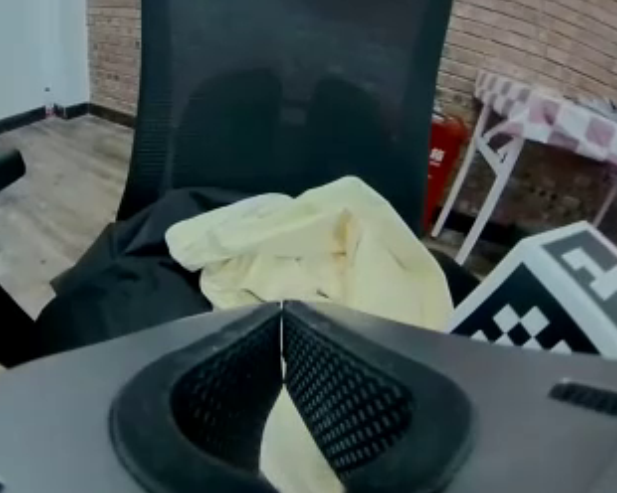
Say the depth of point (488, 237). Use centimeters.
approx. 139.2 centimeters

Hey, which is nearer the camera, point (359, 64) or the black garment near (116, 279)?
the black garment near (116, 279)

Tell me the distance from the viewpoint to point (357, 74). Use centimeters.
approx. 37.7 centimeters

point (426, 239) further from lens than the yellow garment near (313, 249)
yes

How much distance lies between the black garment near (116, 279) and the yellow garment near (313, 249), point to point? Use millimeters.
approx. 217 millimeters

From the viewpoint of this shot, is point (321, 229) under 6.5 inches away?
no

